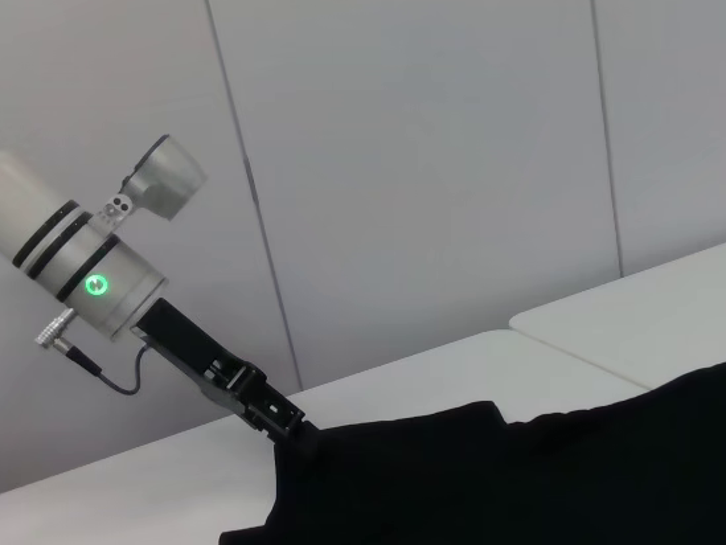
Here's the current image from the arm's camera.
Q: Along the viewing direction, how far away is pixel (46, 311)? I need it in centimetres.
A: 75.5 centimetres.
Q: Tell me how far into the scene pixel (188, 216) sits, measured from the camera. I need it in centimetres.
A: Maybe 77.4 centimetres.
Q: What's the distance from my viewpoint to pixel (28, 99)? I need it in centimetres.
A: Somewhere near 70.7 centimetres.
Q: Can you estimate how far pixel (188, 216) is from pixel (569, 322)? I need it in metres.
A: They're about 0.394 metres apart.
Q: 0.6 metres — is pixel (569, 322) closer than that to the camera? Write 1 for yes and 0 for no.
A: 0
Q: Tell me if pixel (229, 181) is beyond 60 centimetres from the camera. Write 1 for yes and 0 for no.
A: 1
